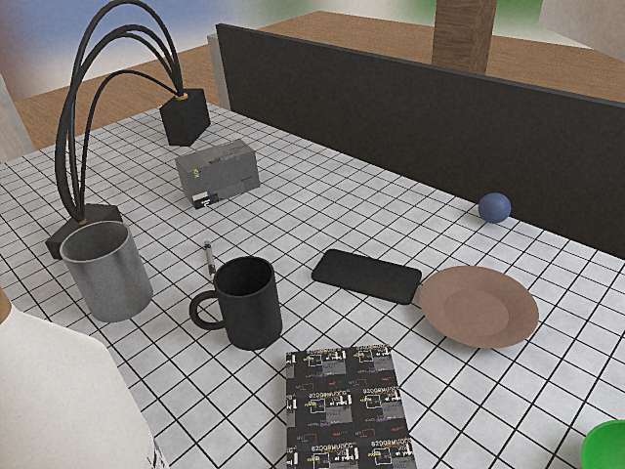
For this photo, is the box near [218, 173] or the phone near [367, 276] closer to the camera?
phone
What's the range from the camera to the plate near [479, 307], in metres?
0.596
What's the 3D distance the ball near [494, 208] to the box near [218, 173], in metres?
0.466
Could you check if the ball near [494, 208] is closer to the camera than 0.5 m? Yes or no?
no
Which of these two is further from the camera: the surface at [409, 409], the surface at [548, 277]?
surface at [548, 277]
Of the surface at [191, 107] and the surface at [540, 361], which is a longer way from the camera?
surface at [191, 107]
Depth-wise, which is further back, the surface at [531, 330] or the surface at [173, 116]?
surface at [173, 116]
